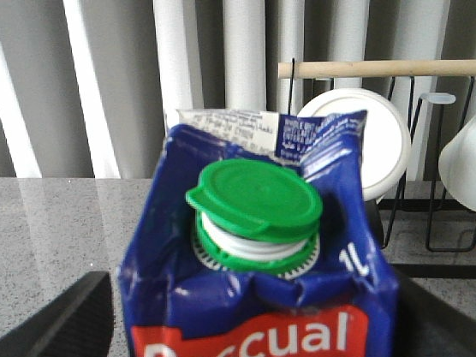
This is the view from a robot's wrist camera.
pre-approach gripper alignment for the green cap at (258, 200) (mm; count left and up as positive): -4, 35
measured depth of the green cap at (258, 200) (mm): 96
